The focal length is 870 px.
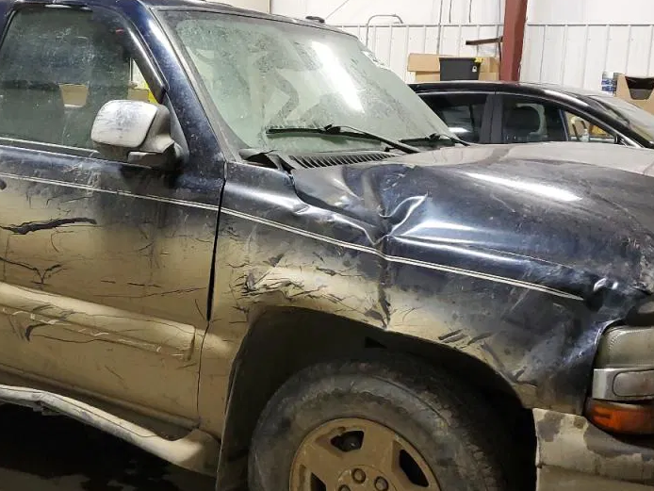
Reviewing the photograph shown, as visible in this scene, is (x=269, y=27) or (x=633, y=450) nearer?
(x=633, y=450)

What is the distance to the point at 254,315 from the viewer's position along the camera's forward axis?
8.34 feet

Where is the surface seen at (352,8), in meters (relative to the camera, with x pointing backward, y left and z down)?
(-12.96, -0.37, -3.48)

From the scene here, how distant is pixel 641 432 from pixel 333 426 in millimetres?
808

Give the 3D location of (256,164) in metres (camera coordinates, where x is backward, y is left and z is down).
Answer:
(-2.62, 0.21, -0.24)

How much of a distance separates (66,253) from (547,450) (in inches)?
64.8

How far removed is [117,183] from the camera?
2766 millimetres

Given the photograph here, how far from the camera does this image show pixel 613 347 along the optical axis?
2069mm

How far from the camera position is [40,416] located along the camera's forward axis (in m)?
4.04

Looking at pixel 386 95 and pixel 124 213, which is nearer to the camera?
pixel 124 213

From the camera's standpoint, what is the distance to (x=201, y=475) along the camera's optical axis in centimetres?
361

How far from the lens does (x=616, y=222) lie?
2249mm

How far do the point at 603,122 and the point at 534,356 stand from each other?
437 centimetres

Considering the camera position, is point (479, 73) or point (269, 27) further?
point (479, 73)

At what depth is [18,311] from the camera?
299 centimetres

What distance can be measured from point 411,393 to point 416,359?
0.38 ft

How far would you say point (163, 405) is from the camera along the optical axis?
2.80 meters

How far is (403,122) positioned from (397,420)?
1.41 m

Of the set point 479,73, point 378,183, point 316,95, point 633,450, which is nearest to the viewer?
point 633,450

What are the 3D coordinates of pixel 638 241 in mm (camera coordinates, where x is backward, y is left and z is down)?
(-2184, -751, -8)

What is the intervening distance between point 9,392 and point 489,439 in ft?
5.72

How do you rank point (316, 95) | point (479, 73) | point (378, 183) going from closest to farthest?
point (378, 183) → point (316, 95) → point (479, 73)

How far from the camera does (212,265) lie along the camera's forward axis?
8.52ft
